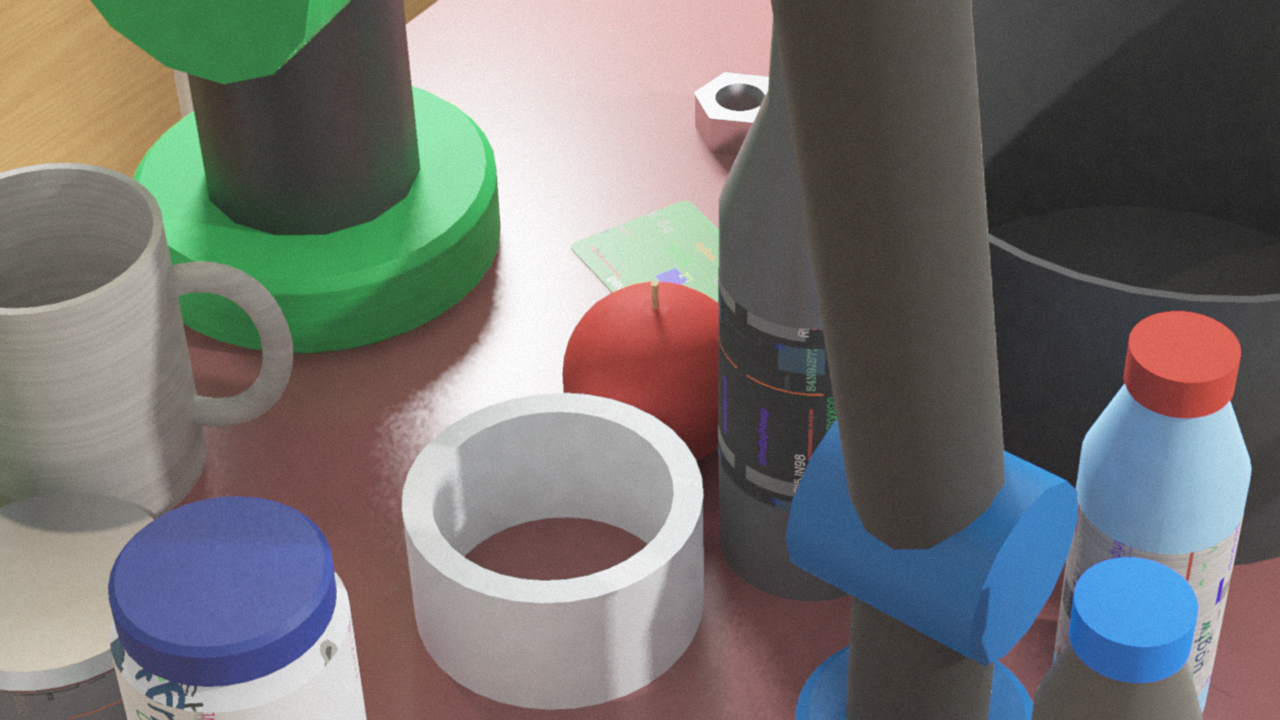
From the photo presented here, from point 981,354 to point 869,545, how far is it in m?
0.079

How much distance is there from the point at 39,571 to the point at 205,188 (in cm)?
20.0

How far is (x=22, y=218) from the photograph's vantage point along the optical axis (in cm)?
80.2

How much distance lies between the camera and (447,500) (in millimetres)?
766

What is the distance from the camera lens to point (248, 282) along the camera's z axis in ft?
2.538

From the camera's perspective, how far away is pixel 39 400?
75.8 centimetres

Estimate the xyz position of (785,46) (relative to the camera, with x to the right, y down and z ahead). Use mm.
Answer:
(30, -65, 492)

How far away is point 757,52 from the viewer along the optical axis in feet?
3.329

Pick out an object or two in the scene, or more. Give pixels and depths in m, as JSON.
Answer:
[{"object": "bottle", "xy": [1167, 472], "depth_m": 0.656}, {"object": "jar", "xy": [232, 617], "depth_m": 0.609}]

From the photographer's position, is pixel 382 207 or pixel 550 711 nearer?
pixel 550 711

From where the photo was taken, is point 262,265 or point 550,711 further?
point 262,265

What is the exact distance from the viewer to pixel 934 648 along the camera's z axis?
64.2cm

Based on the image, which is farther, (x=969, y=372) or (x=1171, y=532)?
(x=1171, y=532)

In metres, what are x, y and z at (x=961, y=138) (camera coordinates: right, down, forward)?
(0.068, -0.047, 0.506)

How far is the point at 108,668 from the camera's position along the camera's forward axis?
0.715m

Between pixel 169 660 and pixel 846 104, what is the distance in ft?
0.776

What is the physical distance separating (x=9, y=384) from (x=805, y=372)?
0.253 m

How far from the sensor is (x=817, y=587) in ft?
2.518
